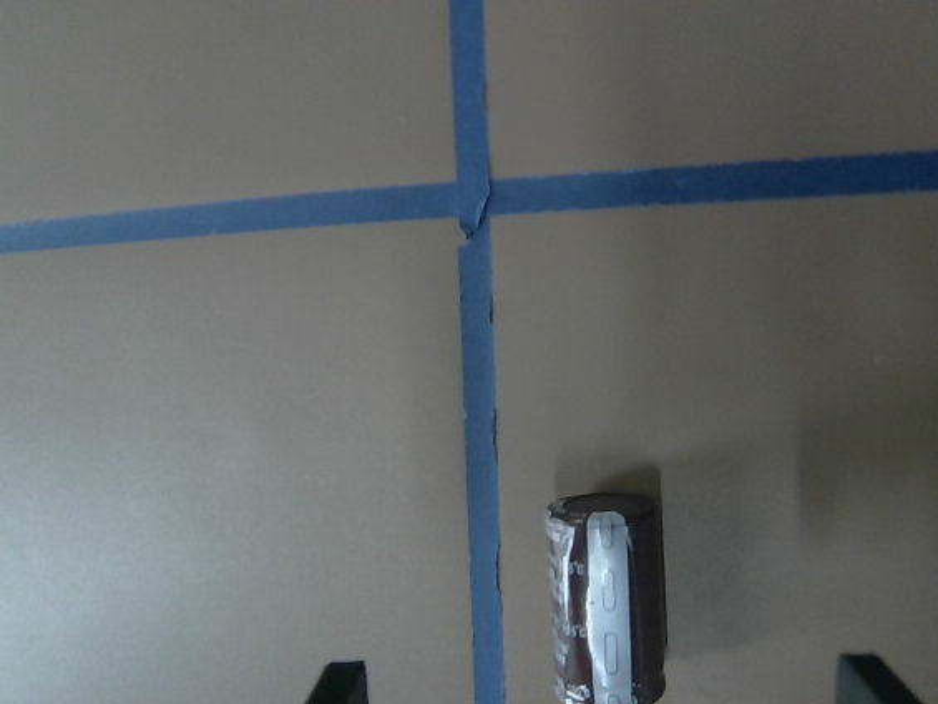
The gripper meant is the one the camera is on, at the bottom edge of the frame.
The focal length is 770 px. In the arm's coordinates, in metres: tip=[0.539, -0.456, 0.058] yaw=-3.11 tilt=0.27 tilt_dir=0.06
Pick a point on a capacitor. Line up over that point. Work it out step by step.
Capacitor: at (610, 606)
Where the gripper would land: (621, 617)
Gap right in the image: about -0.003 m
Gap up in the image: about 0.002 m
Image right, in the arm's axes = (cos(yaw), sin(yaw)) = (cos(-3.11), sin(-3.11)) = (-1.000, -0.032)
Image up, in the arm's axes = (-sin(yaw), cos(yaw)) = (0.032, -1.000)
Move = gap right * image right + gap up * image up = -0.003 * (-1.000, -0.032) + 0.002 * (0.032, -1.000) = (0.003, -0.002) m
Goal = tip + move = (0.539, -0.456) + (0.003, -0.002) = (0.542, -0.458) m
Distance to move = sqrt(0.003^2 + (-0.002)^2) = 0.004 m
Lined up already (within 0.02 m)? 0.004 < 0.02, so yes
